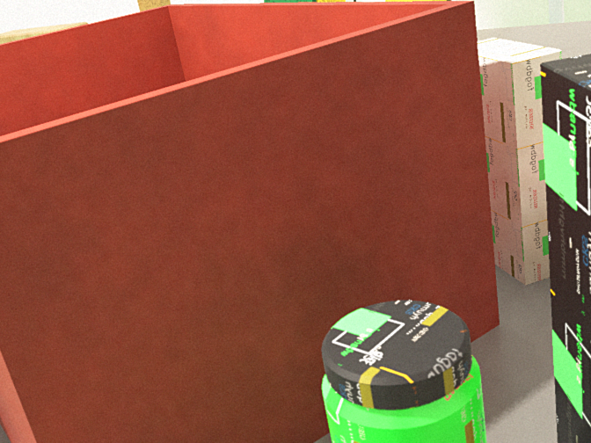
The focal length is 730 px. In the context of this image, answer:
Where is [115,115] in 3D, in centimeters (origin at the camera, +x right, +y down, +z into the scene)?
(-7.7, -4.5, 31.6)

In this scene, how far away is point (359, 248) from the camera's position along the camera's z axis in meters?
0.41

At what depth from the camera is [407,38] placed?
39.9cm

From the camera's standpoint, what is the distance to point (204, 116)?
34.0 cm

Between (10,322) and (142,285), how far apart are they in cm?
5.9

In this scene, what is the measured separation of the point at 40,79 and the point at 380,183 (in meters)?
0.40

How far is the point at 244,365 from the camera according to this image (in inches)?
15.22

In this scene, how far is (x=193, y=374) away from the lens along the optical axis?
370 mm

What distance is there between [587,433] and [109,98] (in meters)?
0.54

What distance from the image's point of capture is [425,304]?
31.2cm

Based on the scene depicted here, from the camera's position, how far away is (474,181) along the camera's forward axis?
0.46 m

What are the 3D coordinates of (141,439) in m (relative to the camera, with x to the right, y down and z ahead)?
(-0.075, 0.106, 0.361)

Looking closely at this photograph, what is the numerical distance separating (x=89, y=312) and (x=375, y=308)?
12.8 centimetres

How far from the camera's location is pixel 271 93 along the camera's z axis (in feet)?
1.17

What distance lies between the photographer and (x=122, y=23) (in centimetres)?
70.4

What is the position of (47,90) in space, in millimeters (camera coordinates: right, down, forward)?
(-227, -120, 678)

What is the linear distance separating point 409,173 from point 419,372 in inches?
6.96
